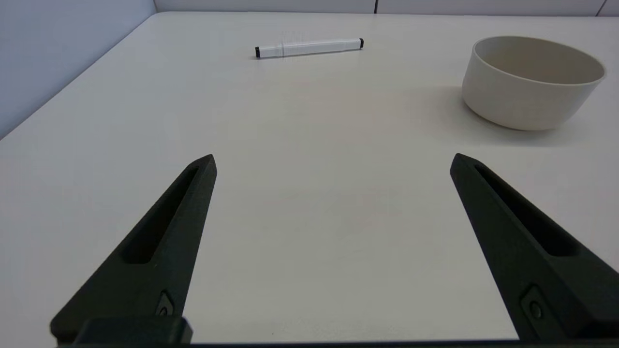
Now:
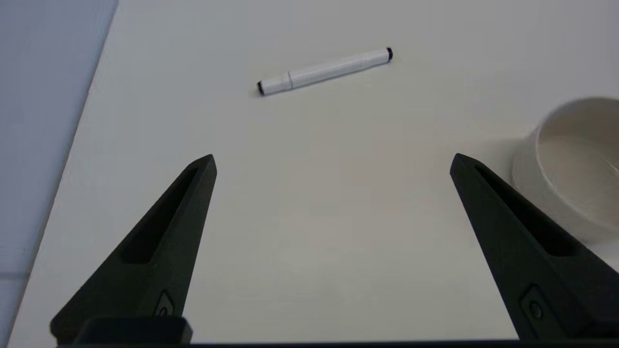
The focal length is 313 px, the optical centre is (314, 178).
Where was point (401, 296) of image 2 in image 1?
[374, 161]
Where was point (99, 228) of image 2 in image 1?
[84, 117]
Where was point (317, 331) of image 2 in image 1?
[290, 182]
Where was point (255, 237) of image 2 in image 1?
[237, 125]
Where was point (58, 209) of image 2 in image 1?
[47, 105]
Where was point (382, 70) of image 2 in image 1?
[356, 51]
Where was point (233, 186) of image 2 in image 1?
[223, 98]
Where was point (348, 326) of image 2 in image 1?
[322, 179]
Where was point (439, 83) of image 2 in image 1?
[401, 58]
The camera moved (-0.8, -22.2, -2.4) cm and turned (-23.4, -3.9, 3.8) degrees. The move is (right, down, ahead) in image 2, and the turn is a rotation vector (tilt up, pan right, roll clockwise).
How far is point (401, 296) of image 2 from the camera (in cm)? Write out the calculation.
In image 1: (374, 161)
Lens distortion: small
Without the rotation = (374, 161) rotated by (23.4, 3.9, -3.8) degrees = (399, 15)
Parallax in y = 15 − 296 = -281 px
Pixels from centre = 15 − 178 = -163 px
Depth = (focal length × move down − pixels from centre × move ahead) ÷ parallax = (313 × (-22.2) − (-163) × (-2.4)) ÷ (-281) = (-6948.6 − 391.2) ÷ (-281) = -7339.8 ÷ (-281) = 26.1 cm
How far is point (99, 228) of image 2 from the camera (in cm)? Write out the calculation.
In image 1: (84, 117)
Lens distortion: small
Without the rotation = (84, 117) rotated by (23.4, 3.9, -3.8) degrees = (72, -10)
Parallax in y = -10 − 228 = -238 px
Pixels from centre = -10 − 178 = -188 px
Depth = (focal length × move down − pixels from centre × move ahead) ÷ parallax = (313 × (-22.2) − (-188) × (-2.4)) ÷ (-238) = (-6948.6 − 451.2) ÷ (-238) = -7399.8 ÷ (-238) = 31.1 cm
